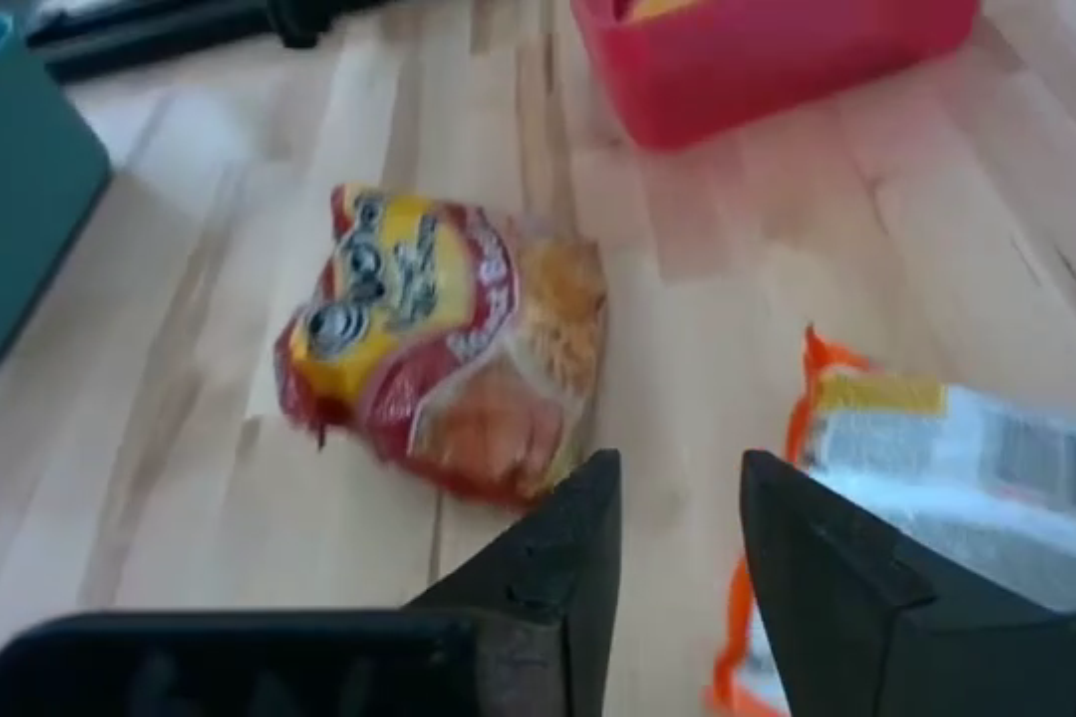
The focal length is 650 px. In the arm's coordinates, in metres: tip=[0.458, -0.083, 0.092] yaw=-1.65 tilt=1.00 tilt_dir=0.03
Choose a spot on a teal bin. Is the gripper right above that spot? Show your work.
Teal bin: pixel (44, 158)
Going straight down, the gripper lands at: (717, 623)
Offset right in the picture ≈ -0.324 m
Offset up in the picture ≈ 0.234 m
Picture right, in the arm's axes = (cos(yaw), sin(yaw)) = (cos(-1.65), sin(-1.65)) = (-0.079, -0.997)
Picture up, in the arm's axes = (-sin(yaw), cos(yaw)) = (0.997, -0.079)
Move = offset right × picture right + offset up × picture up = -0.324 × (-0.079, -0.997) + 0.234 × (0.997, -0.079) = (0.259, 0.305) m
Target = tip + move = (0.458, -0.083) + (0.259, 0.305) = (0.717, 0.222) m
Length of the move = √(0.259² + 0.305²) = 0.400 m
Lined up (within 0.02 m)? 0.400 ≥ 0.02, so no
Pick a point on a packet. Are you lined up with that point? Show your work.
Packet: pixel (439, 349)
Going straight down, the gripper lands at: (717, 623)
Offset right in the picture ≈ -0.077 m
Offset up in the picture ≈ 0.075 m
Picture right, in the arm's axes = (cos(yaw), sin(yaw)) = (cos(-1.65), sin(-1.65)) = (-0.079, -0.997)
Picture up, in the arm's axes = (-sin(yaw), cos(yaw)) = (0.997, -0.079)
Move = offset right × picture right + offset up × picture up = -0.077 × (-0.079, -0.997) + 0.075 × (0.997, -0.079) = (0.081, 0.071) m
Target = tip + move = (0.458, -0.083) + (0.081, 0.071) = (0.539, -0.012) m
Length of the move = √(0.081² + 0.071²) = 0.108 m
Lined up (within 0.02 m)? 0.108 ≥ 0.02, so no
